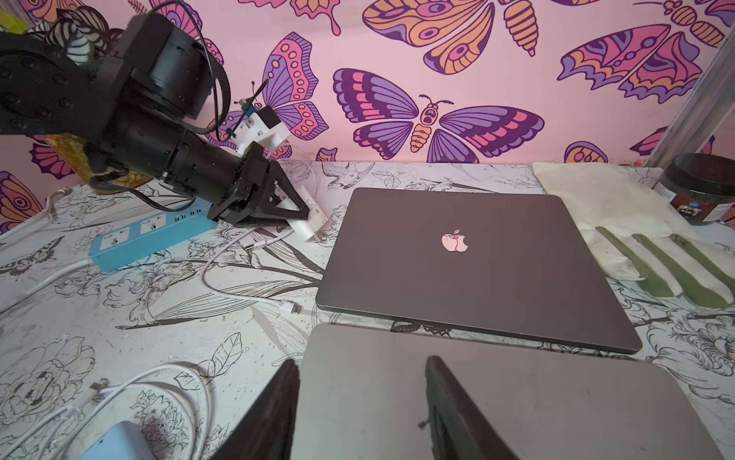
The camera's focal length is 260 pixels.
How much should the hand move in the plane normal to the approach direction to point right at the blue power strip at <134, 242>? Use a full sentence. It's 32.4 cm to the left and 9.5 cm down in the gripper's frame.
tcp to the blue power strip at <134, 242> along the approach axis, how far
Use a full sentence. In the pointing direction, the distance still to close between the jaws and the blue power strip at <134, 242> is 25.2 cm.
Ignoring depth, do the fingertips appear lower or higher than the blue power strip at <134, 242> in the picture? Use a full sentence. In the picture, the fingertips appear lower than the blue power strip at <134, 242>.
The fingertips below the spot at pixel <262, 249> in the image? Yes.
